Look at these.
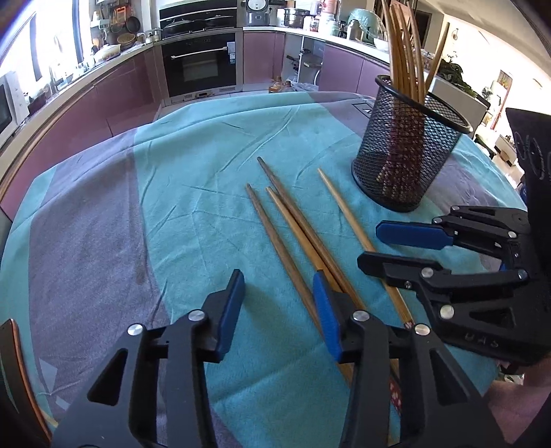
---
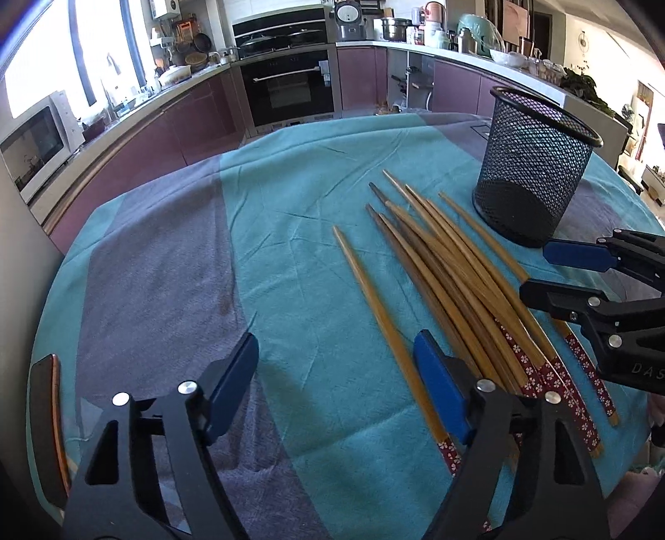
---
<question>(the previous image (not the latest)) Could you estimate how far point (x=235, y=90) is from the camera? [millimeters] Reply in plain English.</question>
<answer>Around 2065 mm.</answer>
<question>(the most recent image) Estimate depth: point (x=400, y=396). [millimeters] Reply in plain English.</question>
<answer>Its depth is about 100 mm.</answer>
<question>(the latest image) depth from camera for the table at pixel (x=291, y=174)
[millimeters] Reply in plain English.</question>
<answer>Estimated at 200 mm.</answer>
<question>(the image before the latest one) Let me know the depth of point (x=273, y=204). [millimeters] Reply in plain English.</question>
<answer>Close to 161 mm.</answer>
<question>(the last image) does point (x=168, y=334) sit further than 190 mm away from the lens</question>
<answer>No.</answer>
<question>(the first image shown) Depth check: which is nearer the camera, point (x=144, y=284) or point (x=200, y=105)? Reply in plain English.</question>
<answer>Point (x=144, y=284) is closer.</answer>
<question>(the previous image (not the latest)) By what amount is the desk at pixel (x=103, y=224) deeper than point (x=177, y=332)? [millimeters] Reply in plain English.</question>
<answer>Something like 72 mm.</answer>
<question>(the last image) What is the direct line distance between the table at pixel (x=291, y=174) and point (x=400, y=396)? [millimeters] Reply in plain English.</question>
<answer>About 179 mm.</answer>
